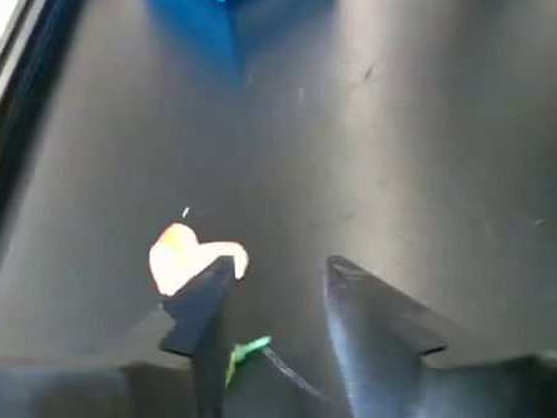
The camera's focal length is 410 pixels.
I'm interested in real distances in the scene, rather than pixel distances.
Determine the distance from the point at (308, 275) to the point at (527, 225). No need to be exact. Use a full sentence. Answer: The actual distance between the point at (308, 275) and the point at (527, 225) is close to 0.09 m.
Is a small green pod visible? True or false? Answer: true
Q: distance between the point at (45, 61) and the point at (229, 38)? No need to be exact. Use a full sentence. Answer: The estimated distance from the point at (229, 38) to the point at (45, 61) is 0.11 m.
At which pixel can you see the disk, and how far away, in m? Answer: I can't spot any disk.
